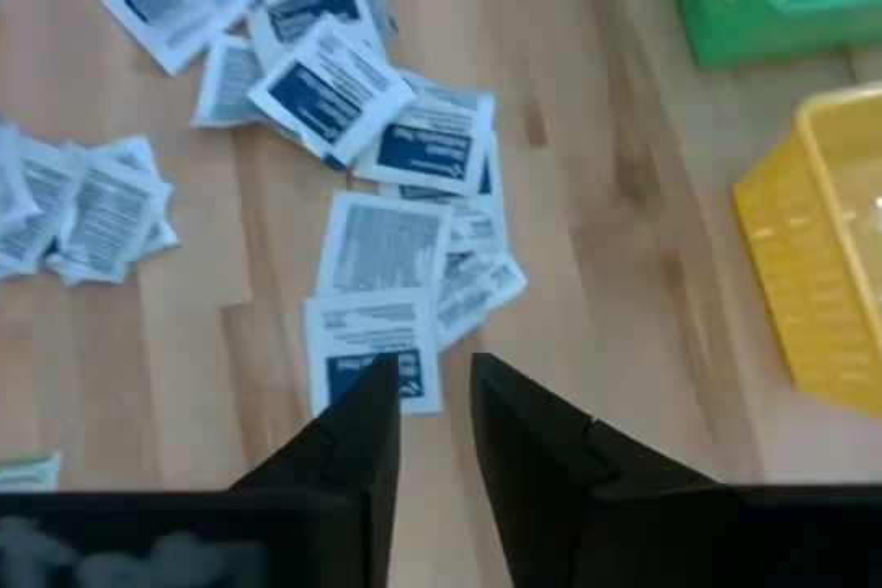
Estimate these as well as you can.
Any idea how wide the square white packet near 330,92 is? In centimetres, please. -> I'd say 5.1 cm.
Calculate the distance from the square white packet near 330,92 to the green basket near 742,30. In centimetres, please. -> They're about 16.5 cm apart.
